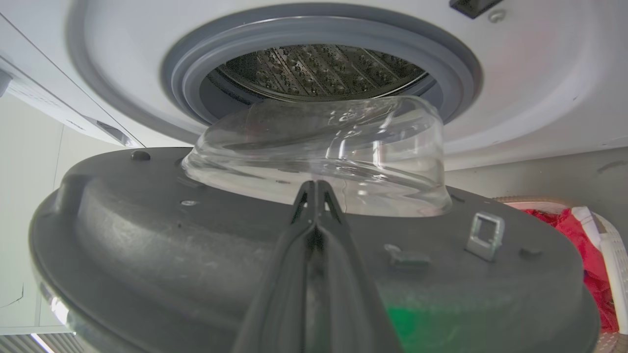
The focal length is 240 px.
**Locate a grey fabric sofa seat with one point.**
No grey fabric sofa seat visible

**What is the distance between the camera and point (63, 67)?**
Roughly 19.3 cm

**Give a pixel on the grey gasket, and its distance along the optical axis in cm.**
(186, 73), 22.0 cm

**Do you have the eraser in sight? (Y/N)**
N

